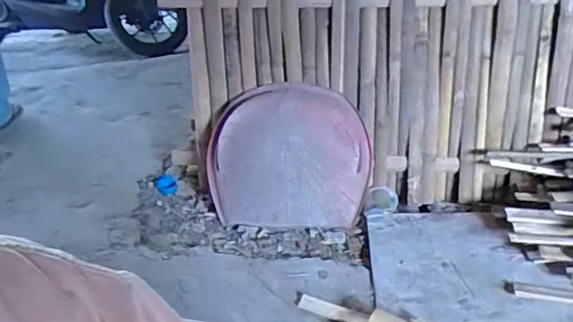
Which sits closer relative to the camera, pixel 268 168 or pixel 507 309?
pixel 507 309

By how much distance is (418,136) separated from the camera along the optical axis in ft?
5.137

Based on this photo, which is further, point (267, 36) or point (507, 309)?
point (267, 36)

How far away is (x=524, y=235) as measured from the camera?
1358mm

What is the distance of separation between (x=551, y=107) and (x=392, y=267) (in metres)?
0.627

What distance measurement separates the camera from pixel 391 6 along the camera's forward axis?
1.499m

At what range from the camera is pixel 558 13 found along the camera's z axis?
1.437 m

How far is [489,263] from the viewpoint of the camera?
1329 millimetres

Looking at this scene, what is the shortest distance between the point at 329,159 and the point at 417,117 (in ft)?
1.045

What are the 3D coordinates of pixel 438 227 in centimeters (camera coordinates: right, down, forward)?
(41.2, 18.0, 146.8)

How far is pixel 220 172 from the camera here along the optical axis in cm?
153.3

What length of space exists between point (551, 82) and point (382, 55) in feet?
1.519

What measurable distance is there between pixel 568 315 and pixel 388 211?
501 millimetres

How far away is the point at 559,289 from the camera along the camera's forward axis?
1238mm

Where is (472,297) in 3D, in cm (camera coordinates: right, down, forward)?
(41.8, 30.7, 122.2)

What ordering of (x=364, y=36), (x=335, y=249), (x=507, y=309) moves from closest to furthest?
(x=507, y=309)
(x=335, y=249)
(x=364, y=36)

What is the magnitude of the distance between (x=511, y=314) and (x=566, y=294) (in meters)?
0.150

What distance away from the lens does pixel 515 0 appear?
1.408 m

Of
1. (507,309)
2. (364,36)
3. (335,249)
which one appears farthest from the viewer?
(364,36)

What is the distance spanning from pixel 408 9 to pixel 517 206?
603 mm

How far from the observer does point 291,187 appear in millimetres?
1400

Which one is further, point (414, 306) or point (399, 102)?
point (399, 102)

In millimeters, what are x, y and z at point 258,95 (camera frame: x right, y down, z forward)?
(-78, -183, 1518)
